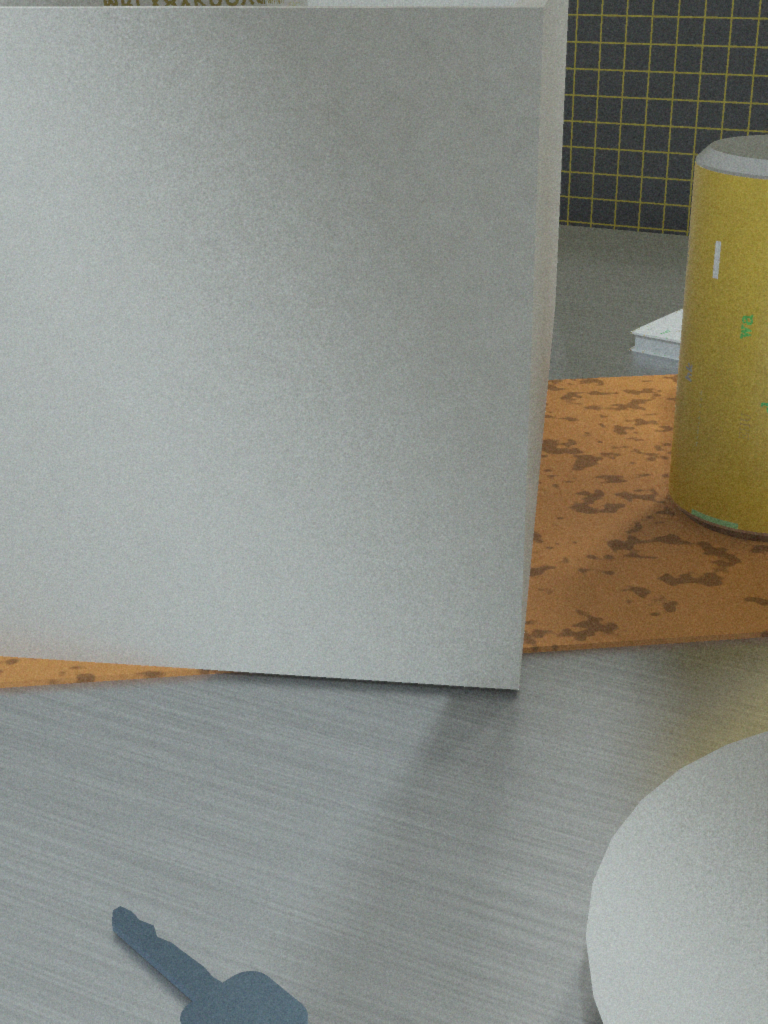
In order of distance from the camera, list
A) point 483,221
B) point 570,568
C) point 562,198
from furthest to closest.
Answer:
point 562,198 → point 570,568 → point 483,221

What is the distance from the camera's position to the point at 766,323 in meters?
0.413

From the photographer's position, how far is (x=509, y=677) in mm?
358

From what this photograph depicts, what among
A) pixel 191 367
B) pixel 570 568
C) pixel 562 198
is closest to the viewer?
pixel 191 367

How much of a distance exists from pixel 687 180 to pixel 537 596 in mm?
602

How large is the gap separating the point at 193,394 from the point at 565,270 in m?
0.500

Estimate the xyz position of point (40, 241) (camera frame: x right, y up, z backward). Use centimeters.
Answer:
(-8.3, 6.6, -32.9)

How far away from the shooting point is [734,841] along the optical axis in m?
0.280

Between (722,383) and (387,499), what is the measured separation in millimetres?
141

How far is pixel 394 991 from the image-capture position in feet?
0.855

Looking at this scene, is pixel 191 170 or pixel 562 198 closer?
pixel 191 170

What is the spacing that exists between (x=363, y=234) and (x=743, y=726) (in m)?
0.156

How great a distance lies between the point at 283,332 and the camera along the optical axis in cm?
32.9

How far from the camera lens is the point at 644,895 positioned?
0.848 ft

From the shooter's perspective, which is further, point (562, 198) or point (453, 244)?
point (562, 198)

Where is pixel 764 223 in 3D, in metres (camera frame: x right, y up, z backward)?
(0.113, 0.086, -0.402)

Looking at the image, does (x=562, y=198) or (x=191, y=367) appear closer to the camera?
(x=191, y=367)

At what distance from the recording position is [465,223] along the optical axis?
12.31 inches

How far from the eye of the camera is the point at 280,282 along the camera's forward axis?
324mm

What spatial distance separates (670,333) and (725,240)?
23.2 centimetres

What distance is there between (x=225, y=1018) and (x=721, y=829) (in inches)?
4.24

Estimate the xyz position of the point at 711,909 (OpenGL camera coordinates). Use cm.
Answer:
(6.4, -7.7, -26.4)

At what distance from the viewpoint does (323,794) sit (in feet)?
1.050
